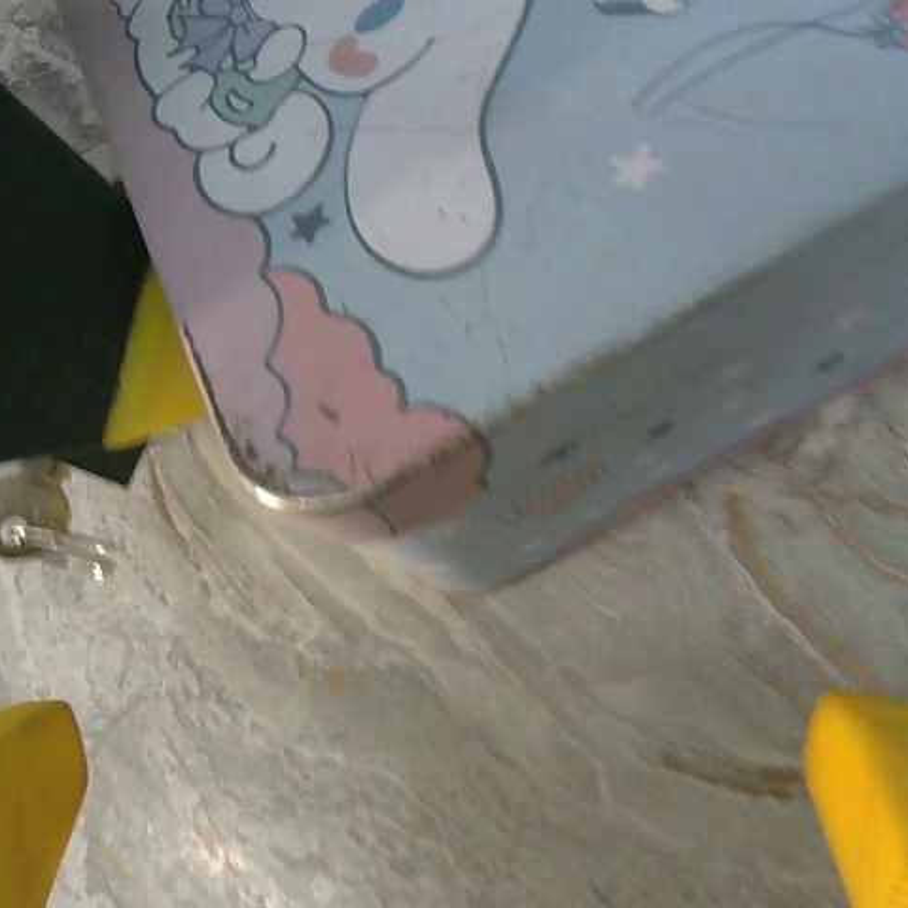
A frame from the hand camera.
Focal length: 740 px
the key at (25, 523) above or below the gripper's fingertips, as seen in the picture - Above
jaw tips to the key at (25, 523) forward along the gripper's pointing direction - 49 millimeters
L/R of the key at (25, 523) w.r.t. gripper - Left
